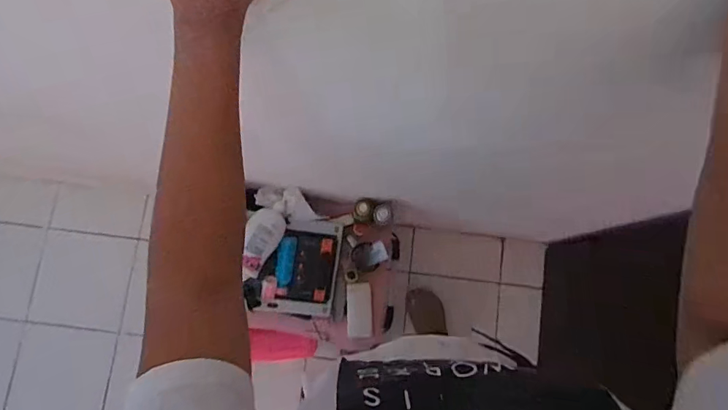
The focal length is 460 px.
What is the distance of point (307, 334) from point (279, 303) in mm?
203

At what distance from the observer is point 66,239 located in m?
1.70

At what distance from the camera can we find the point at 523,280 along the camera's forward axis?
5.294 feet

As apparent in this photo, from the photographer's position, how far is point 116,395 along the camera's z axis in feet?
6.48

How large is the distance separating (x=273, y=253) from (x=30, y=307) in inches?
42.91

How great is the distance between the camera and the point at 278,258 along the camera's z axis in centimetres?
119.2

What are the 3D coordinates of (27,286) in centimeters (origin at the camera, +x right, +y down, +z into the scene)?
(-118.1, 28.6, 161.1)

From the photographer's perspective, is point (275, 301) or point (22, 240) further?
point (22, 240)

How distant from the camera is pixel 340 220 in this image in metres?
1.26

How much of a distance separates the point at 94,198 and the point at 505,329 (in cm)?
156.6

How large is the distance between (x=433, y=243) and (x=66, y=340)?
4.728ft

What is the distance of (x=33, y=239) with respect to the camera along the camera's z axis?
1.61 metres

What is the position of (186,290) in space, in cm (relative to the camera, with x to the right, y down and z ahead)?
(-13.8, 6.6, 35.7)

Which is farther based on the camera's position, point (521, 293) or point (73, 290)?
point (73, 290)

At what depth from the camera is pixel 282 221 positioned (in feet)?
3.88

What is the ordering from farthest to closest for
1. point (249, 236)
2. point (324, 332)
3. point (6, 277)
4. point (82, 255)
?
point (82, 255)
point (6, 277)
point (324, 332)
point (249, 236)

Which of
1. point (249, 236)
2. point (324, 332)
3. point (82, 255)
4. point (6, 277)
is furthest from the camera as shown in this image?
point (82, 255)

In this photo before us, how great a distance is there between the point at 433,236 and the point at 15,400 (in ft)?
5.19

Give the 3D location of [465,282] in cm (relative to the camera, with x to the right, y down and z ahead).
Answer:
(35.2, 26.8, 159.9)

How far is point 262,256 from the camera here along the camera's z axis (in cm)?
115.8

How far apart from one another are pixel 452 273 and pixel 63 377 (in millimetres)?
1544

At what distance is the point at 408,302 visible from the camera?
157.1 cm
